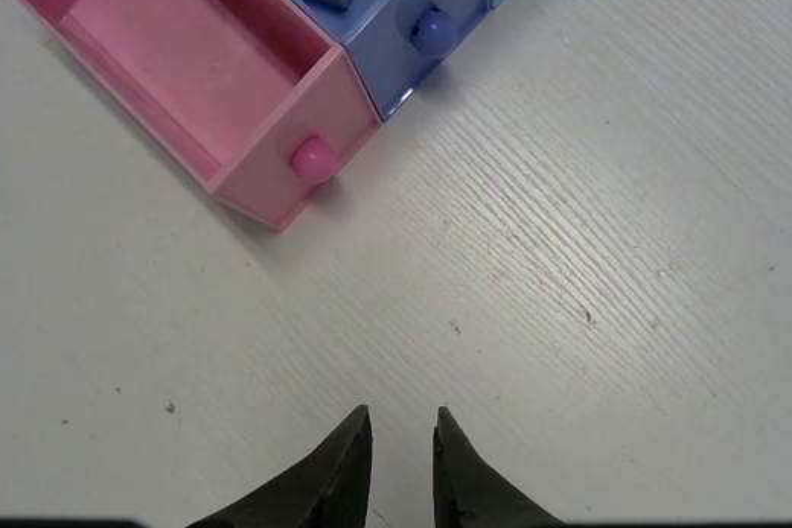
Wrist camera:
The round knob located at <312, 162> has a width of 17 millimeters.
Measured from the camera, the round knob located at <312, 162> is 252 millimeters away.
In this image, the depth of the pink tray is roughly 298 millimeters.
